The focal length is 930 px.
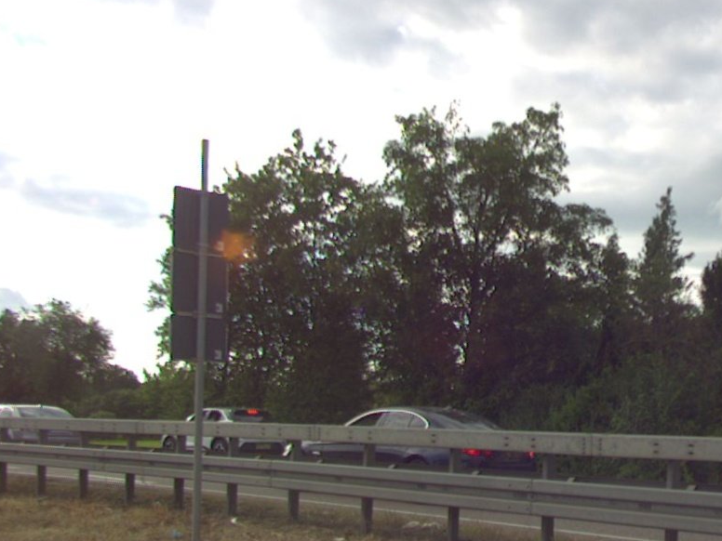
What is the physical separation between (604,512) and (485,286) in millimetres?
19655

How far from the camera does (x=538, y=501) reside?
7731 millimetres

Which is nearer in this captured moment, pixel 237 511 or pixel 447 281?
pixel 237 511

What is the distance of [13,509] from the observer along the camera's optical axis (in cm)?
1347

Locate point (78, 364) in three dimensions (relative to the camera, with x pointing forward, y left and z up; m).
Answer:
(49.39, 13.63, -4.70)

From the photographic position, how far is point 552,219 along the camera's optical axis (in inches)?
1078

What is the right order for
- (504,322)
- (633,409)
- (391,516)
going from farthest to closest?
(504,322)
(633,409)
(391,516)

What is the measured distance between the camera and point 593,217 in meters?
27.4

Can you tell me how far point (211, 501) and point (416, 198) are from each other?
14.0 metres

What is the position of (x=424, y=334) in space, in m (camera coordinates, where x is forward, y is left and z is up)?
(26.44, -1.81, -1.72)

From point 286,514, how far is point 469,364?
52.6 feet

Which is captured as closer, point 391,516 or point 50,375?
point 391,516

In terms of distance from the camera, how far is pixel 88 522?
11.0m

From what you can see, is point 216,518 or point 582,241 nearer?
point 216,518

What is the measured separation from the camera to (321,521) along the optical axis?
11.6m

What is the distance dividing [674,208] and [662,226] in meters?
0.69

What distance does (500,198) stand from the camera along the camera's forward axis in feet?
86.5

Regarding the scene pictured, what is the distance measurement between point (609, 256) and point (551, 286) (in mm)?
5507

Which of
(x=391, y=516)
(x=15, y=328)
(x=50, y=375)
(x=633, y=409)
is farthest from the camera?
(x=15, y=328)

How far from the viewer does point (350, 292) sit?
28.5m

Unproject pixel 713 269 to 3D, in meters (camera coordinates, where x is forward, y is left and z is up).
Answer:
(26.63, -10.46, 0.15)

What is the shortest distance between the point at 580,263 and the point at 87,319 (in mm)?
29783

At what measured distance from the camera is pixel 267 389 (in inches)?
1346
